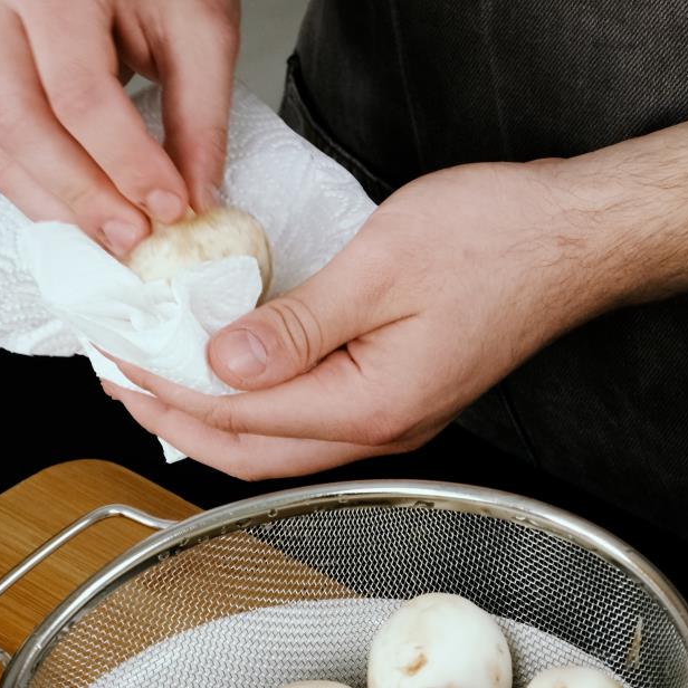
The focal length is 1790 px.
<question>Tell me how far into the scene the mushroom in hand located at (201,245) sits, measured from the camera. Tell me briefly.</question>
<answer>Somewhere near 605 mm.</answer>
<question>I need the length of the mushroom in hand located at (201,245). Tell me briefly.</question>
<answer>around 47 mm</answer>
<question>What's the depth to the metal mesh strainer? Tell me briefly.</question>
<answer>Around 612 mm.</answer>
